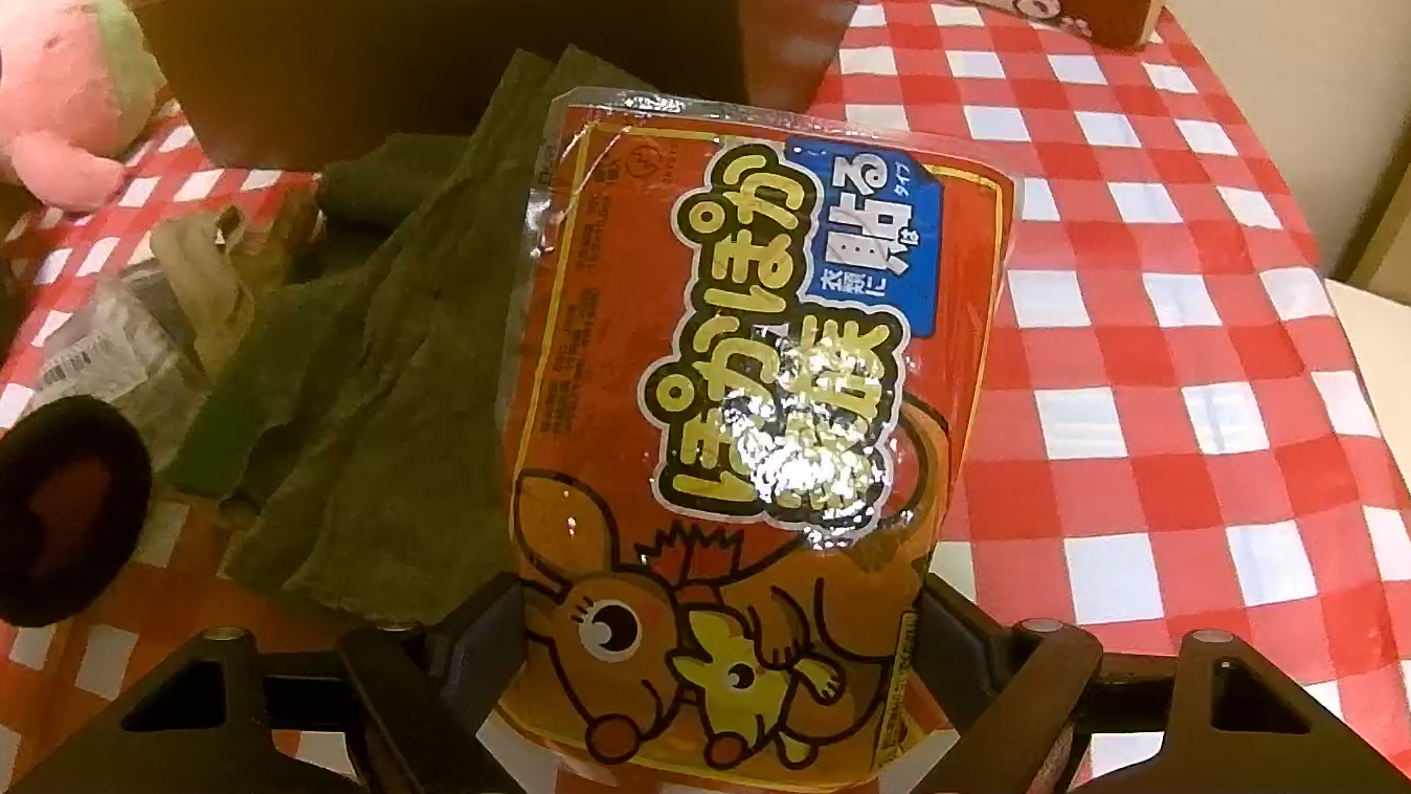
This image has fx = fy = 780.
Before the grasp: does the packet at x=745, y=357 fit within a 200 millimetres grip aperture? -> Yes.
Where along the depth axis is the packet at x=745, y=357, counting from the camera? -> 13.4 centimetres.
